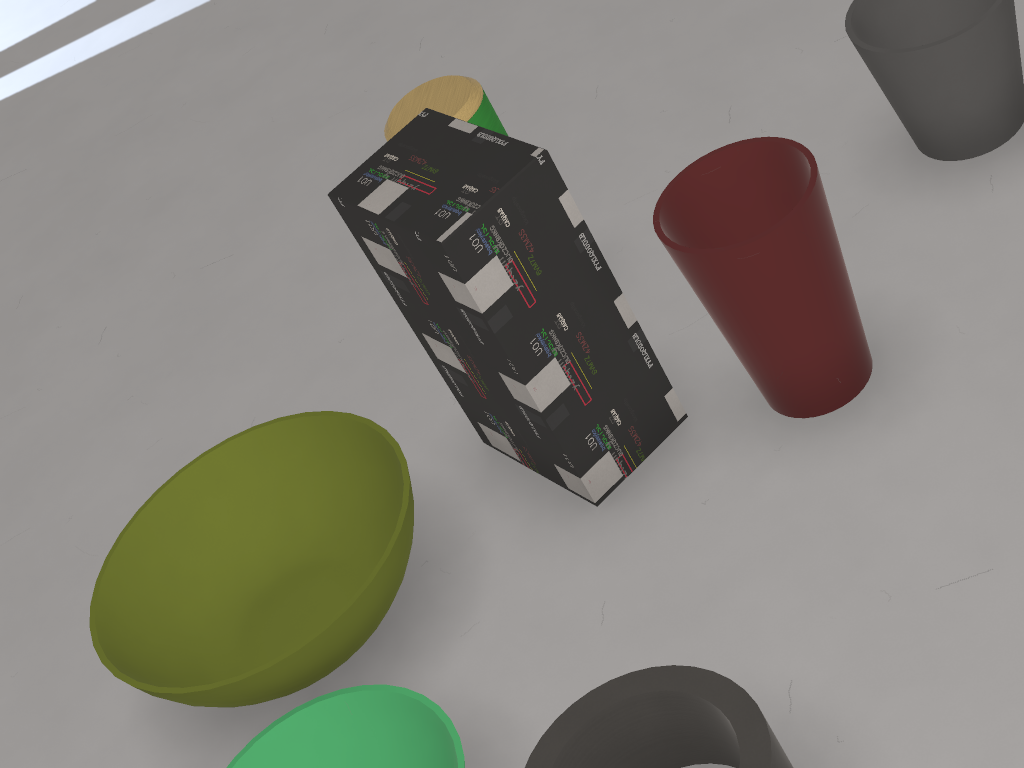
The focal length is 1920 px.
Prompt: Okay, the bowl located at (258, 563) versus the box located at (511, 300): which one's closer to the camera?
Response: The box

Prompt: What is the direct line distance between the box located at (511, 300) and the bowl located at (258, 563) (inches)? A rough figure will do. Don't use digits.
Response: Nine inches

Prompt: Estimate depth: the cup located at (771, 273). Measure in inches. A rough figure will do. Don't use digits.
Response: Thirty-one inches

Prompt: camera to point (169, 182) distance pls
Measure in inches. A rough figure will do. Don't use digits.
Response: Fifty-one inches

Prompt: Please tell me the depth of point (566, 646) as seen from the camera. Measure in inches. A rough figure will do. Don't use digits.
Response: Thirty-three inches

Prompt: Compare the depth of point (131, 666) and point (360, 10); which is closer to the camera?
Response: Point (131, 666)

